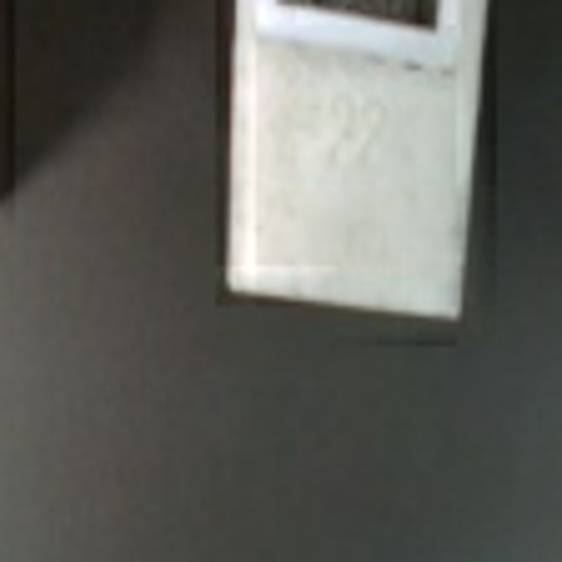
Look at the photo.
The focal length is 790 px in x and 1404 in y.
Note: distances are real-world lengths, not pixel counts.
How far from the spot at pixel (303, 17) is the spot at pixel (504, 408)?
6.5 cm.

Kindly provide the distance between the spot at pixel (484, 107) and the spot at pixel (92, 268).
6.7 cm.

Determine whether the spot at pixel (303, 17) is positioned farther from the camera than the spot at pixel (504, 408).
No.

